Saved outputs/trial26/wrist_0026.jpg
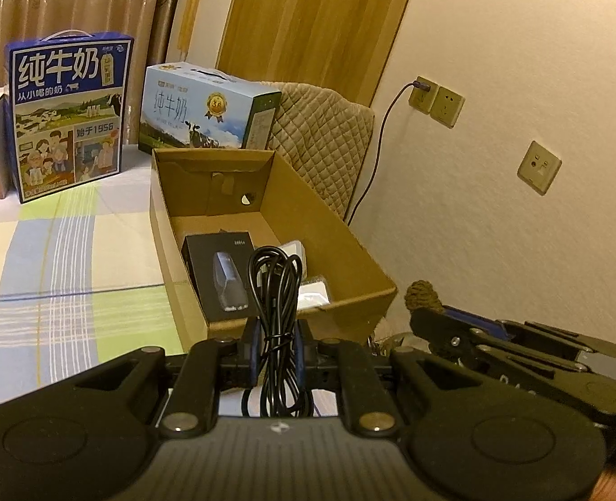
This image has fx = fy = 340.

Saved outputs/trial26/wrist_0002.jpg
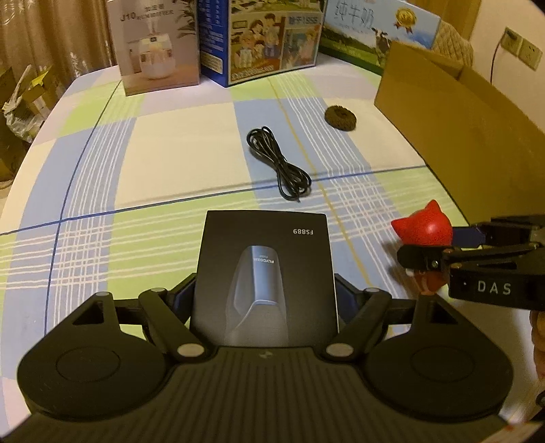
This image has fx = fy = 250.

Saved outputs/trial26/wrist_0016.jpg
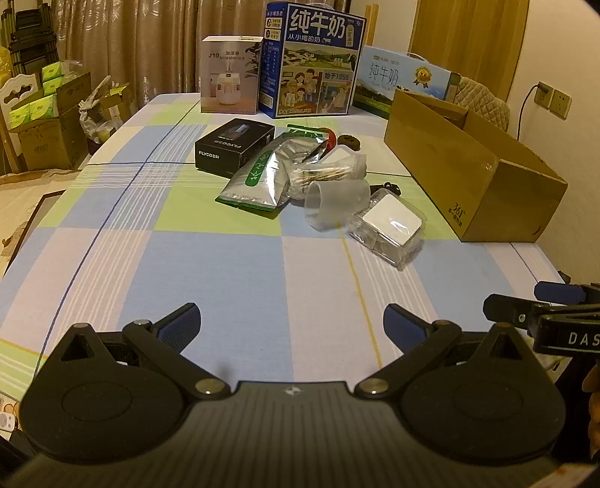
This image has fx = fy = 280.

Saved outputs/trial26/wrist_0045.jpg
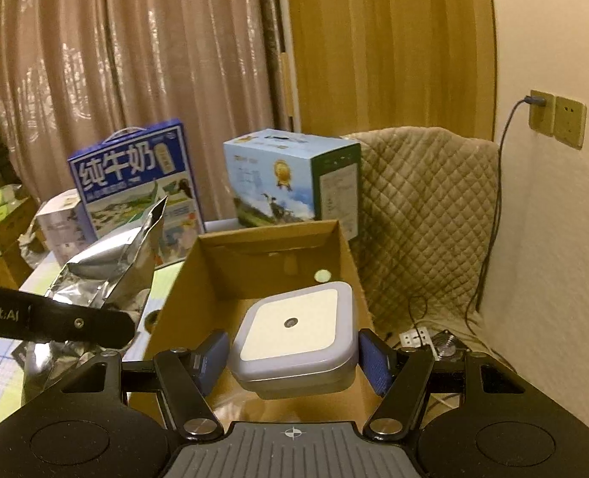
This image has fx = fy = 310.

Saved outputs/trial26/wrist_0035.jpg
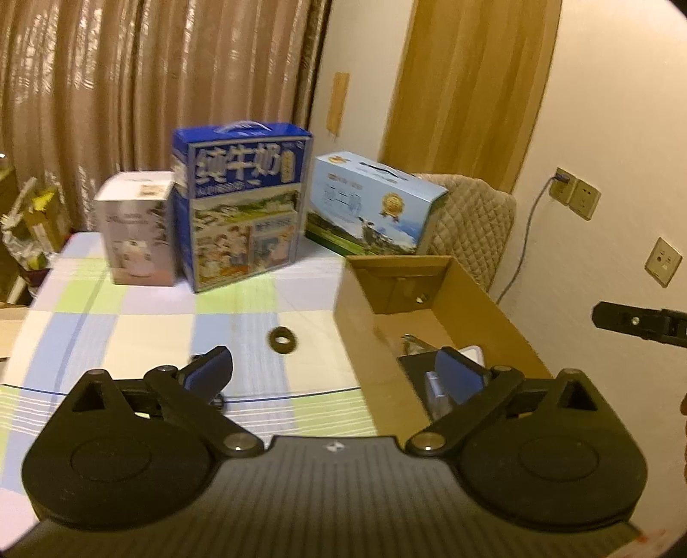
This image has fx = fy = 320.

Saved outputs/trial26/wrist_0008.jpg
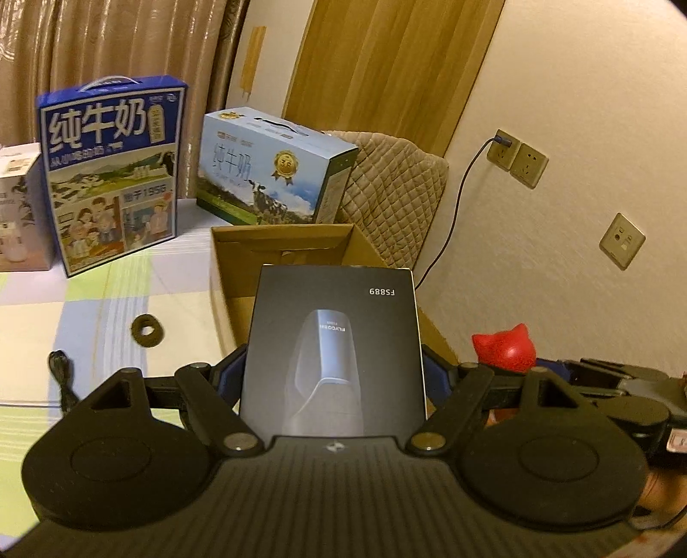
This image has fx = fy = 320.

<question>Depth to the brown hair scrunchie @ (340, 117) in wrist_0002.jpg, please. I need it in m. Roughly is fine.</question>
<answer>0.32 m</answer>
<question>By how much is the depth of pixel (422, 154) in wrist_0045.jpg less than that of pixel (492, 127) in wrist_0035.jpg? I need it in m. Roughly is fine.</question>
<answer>0.10 m</answer>
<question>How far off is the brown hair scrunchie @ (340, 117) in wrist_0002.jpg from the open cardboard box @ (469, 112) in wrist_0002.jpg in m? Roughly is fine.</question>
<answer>0.18 m</answer>
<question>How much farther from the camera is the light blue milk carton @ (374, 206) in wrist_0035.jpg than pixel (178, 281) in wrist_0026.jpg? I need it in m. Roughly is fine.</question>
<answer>0.32 m</answer>
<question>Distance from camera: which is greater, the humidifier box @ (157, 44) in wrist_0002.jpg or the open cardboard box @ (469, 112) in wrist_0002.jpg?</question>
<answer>The humidifier box</answer>
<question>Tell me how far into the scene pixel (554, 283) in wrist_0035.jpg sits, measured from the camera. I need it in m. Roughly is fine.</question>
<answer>0.77 m</answer>
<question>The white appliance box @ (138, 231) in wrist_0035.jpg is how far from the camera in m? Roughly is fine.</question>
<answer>0.46 m</answer>
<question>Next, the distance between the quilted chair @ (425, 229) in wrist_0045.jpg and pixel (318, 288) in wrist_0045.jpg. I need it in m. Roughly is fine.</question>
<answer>0.64 m</answer>
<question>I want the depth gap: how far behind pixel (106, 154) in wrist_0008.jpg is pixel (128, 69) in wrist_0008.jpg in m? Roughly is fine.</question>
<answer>0.59 m</answer>
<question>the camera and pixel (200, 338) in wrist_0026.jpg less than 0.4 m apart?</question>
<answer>Yes</answer>
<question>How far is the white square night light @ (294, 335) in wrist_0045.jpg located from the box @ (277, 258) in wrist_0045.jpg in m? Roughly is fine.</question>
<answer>0.34 m</answer>
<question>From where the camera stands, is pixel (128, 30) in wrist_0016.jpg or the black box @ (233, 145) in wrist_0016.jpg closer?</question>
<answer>The black box @ (233, 145) in wrist_0016.jpg</answer>
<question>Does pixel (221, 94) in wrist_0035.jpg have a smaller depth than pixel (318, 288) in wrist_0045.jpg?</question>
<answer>No</answer>
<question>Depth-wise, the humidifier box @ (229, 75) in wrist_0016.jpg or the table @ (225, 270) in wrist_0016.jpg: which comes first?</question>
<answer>The table</answer>
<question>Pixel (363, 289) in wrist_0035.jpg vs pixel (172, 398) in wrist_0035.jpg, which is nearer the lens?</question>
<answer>Pixel (172, 398) in wrist_0035.jpg</answer>
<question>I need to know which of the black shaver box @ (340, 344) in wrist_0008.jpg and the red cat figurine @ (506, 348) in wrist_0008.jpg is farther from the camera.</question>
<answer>The red cat figurine</answer>
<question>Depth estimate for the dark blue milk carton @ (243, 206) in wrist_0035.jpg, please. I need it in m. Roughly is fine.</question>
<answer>0.51 m</answer>
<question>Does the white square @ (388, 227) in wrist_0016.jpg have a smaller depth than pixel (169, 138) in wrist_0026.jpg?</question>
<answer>Yes</answer>
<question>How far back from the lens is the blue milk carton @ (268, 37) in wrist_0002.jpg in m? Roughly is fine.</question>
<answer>0.34 m</answer>
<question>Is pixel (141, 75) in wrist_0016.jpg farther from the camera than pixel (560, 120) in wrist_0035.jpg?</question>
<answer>Yes</answer>
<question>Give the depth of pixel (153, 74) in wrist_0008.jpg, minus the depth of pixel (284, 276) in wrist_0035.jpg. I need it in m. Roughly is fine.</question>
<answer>0.35 m</answer>
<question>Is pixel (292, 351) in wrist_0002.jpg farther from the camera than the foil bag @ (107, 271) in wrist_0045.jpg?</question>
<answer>No</answer>
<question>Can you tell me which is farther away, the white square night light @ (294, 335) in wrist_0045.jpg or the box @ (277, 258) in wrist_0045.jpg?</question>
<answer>The box</answer>
